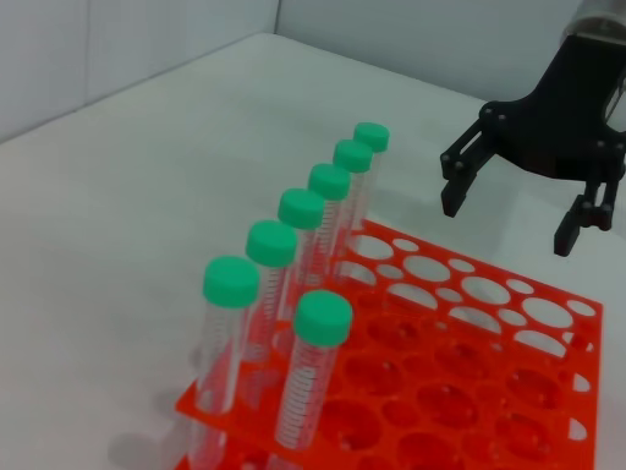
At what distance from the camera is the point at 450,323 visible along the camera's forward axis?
392 millimetres

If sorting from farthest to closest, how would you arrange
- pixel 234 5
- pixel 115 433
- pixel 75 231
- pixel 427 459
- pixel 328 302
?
pixel 234 5 → pixel 75 231 → pixel 115 433 → pixel 427 459 → pixel 328 302

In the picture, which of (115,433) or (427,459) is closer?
(427,459)

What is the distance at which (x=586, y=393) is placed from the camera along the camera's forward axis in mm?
361

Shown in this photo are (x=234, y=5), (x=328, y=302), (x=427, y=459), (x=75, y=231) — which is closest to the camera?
(x=328, y=302)

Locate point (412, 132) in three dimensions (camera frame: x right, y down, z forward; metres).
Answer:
(0.102, -0.105, 0.759)

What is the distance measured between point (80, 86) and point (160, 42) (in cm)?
11.9

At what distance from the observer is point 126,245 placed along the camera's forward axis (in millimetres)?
488

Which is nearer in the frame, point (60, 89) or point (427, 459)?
point (427, 459)

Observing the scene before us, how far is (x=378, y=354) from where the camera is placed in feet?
1.166

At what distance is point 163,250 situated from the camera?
0.491m

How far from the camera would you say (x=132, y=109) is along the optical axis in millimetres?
667

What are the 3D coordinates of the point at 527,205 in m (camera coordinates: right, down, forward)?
(0.192, -0.027, 0.664)

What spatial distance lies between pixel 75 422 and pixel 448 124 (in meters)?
0.554

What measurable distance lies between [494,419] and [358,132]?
0.179m

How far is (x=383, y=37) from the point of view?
3.013ft

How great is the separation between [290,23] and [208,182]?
0.438m

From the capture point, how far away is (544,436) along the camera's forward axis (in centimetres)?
33.3

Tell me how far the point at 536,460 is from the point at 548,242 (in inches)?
12.22

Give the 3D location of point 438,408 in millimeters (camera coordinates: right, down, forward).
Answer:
(57, 79, 339)

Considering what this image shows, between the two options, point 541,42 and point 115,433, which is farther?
point 541,42

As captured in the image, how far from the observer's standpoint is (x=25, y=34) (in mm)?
550

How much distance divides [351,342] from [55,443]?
0.467 feet
